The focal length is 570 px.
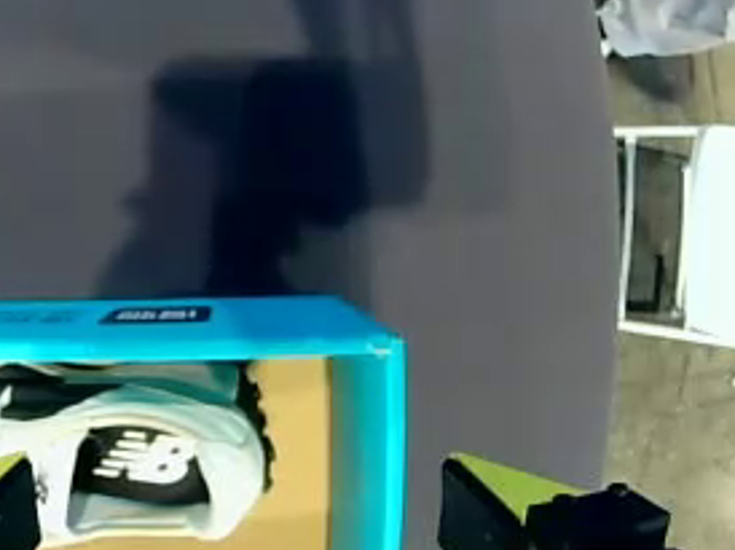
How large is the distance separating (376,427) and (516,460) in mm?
212

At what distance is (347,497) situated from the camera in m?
0.34

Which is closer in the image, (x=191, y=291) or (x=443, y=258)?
(x=191, y=291)

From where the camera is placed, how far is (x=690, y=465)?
1499 mm

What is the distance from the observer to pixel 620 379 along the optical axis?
54.40 inches

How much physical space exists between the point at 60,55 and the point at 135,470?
0.28 metres

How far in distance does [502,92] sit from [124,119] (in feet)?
0.88

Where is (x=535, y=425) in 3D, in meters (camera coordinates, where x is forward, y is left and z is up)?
(0.425, -0.136, -0.117)

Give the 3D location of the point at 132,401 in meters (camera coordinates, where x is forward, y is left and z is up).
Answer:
(0.275, 0.121, -0.068)

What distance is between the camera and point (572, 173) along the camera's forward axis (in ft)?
1.36

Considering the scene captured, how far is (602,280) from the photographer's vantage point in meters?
0.43

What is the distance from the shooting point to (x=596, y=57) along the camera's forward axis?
417mm

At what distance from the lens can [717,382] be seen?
4.903ft

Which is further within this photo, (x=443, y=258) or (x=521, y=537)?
(x=443, y=258)

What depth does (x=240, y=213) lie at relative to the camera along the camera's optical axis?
358 mm

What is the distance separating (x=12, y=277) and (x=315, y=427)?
23.0 cm

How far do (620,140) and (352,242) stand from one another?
115.3cm

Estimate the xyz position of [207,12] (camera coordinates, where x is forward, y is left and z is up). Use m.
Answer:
(0.342, 0.101, 0.178)

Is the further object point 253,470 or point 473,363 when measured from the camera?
point 473,363

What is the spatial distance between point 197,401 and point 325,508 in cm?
14.7

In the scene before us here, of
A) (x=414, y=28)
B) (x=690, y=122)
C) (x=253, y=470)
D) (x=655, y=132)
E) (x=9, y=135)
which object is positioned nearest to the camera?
(x=253, y=470)

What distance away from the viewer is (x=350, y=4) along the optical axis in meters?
0.36

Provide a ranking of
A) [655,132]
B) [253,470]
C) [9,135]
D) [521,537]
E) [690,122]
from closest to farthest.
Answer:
1. [521,537]
2. [253,470]
3. [9,135]
4. [655,132]
5. [690,122]
